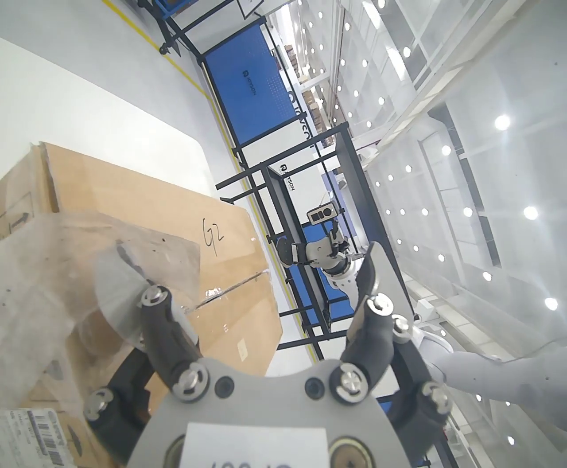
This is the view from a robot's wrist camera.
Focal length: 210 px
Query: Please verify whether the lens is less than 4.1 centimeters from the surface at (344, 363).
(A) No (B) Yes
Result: A
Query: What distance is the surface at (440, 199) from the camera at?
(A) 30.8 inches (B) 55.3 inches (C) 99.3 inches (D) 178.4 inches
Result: D
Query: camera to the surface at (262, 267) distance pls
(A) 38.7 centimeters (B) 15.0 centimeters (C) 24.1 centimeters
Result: A
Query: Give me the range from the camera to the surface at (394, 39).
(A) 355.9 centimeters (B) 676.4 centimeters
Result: A
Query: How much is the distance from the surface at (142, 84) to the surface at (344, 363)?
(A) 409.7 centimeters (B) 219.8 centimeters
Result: B
